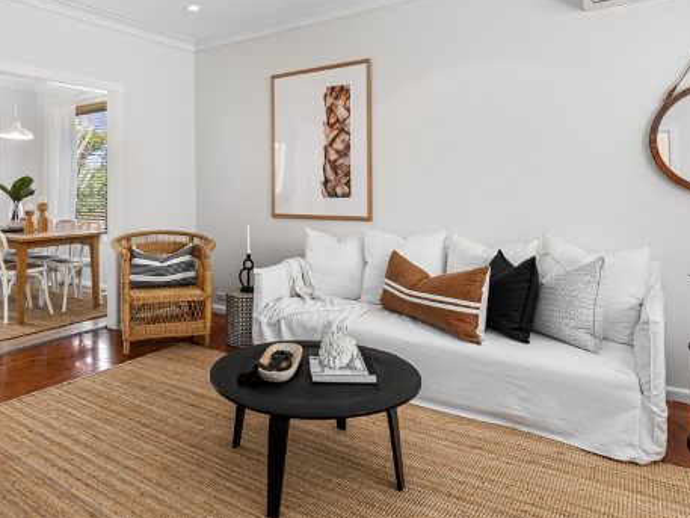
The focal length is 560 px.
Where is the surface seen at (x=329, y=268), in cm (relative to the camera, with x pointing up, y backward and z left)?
(-6, -400, 12)

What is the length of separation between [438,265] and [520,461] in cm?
145

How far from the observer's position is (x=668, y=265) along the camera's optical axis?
3.32 metres

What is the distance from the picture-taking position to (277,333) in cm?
356

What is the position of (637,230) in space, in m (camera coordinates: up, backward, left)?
(0.16, -3.38, -1.61)

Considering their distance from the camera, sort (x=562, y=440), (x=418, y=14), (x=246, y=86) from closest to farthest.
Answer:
1. (x=562, y=440)
2. (x=418, y=14)
3. (x=246, y=86)

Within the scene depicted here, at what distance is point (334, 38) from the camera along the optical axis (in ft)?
14.0

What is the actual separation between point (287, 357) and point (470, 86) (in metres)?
2.40

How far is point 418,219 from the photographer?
404cm

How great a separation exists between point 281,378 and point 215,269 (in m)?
3.14

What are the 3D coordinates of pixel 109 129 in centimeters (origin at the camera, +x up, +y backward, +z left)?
(108, -437, 195)

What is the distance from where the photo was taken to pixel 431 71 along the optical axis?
12.9 feet

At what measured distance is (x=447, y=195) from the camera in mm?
3920

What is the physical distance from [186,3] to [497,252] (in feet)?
9.18

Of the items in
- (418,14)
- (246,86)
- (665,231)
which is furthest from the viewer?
(246,86)

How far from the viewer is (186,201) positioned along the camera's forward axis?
5.02 m

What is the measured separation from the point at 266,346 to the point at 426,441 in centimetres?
86

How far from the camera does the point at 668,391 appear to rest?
11.1 ft

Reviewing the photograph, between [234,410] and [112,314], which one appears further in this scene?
[112,314]

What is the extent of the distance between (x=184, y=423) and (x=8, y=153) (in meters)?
5.57

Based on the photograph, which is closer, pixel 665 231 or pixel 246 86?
pixel 665 231

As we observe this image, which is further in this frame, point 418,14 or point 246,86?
point 246,86

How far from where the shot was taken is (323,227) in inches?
175
